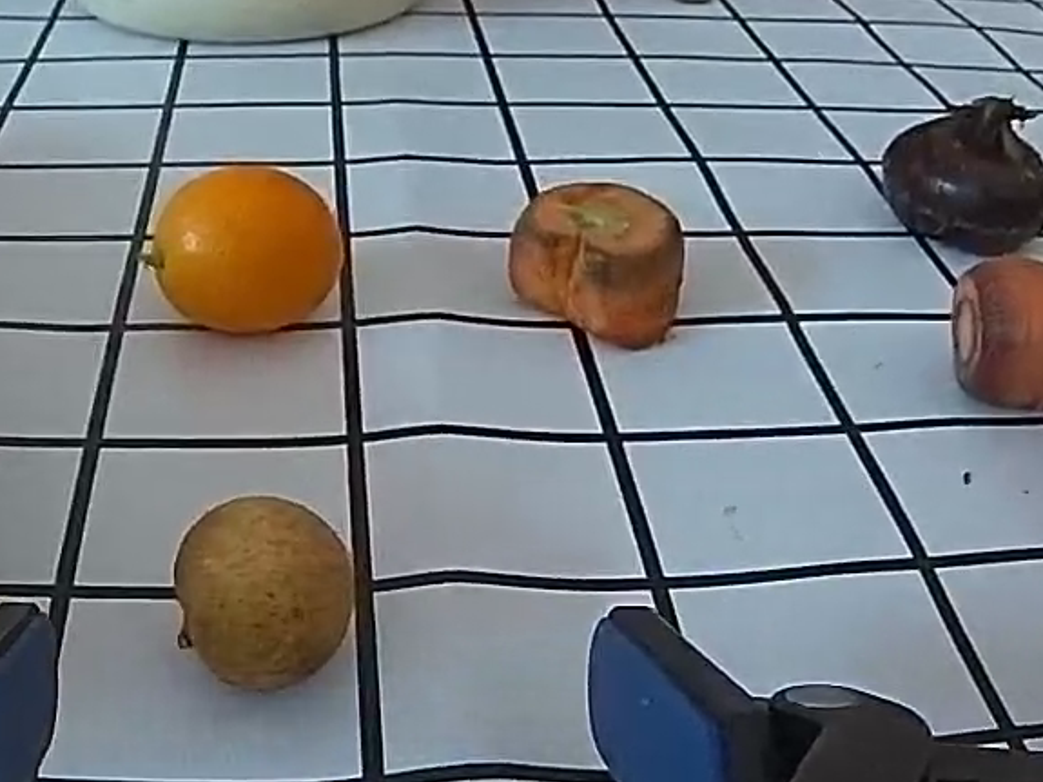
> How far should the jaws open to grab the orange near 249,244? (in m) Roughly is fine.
0.04
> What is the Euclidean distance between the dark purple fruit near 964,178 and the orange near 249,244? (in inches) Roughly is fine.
7
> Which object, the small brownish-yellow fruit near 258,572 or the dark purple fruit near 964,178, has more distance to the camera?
dark purple fruit
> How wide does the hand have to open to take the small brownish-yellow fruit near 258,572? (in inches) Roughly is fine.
1
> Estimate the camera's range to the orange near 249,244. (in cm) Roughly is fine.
26
